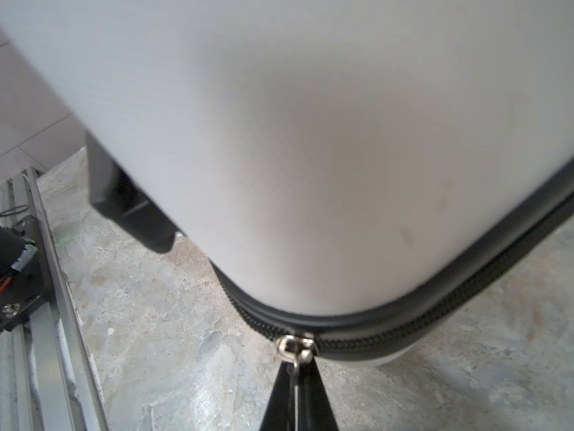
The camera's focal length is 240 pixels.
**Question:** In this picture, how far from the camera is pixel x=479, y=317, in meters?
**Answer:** ~0.156m

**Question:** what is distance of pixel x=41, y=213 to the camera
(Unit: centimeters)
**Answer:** ~43.4cm

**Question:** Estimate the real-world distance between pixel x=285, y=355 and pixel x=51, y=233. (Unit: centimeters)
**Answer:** ~48.1cm

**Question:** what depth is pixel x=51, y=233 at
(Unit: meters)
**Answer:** ~0.391m

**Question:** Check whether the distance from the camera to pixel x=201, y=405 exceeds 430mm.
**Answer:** Nope

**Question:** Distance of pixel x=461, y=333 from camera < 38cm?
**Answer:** Yep

